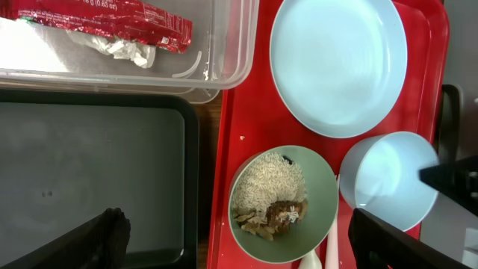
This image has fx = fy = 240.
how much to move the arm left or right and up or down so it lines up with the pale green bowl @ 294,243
Translate 6.0 cm to the right and 14.7 cm down.
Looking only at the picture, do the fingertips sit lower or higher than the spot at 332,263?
In the picture, the fingertips appear higher than the spot at 332,263.
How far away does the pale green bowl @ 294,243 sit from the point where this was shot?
That's 25.9 cm.
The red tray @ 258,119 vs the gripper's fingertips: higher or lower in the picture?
In the picture, the red tray @ 258,119 appears higher than the gripper's fingertips.
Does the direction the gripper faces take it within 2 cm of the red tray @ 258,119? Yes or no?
no
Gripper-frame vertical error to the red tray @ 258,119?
The up/down offset of the red tray @ 258,119 from the tool axis, in the gripper frame, is 3.1 cm down.
